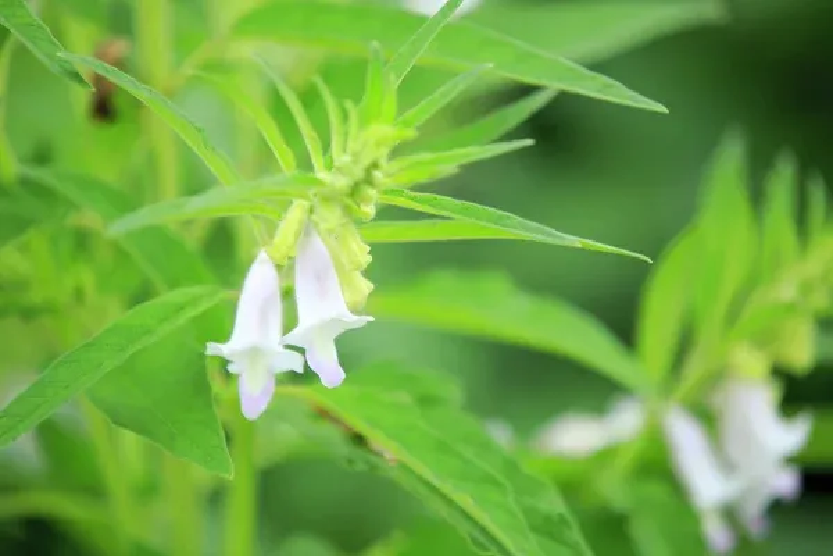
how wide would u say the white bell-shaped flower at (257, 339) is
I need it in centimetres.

1.6

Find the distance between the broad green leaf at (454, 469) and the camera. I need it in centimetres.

38.6

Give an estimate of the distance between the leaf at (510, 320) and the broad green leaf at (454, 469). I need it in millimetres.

108

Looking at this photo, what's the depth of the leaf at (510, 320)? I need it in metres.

0.491

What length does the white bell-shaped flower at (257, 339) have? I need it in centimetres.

2.9

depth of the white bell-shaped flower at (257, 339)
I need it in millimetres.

355

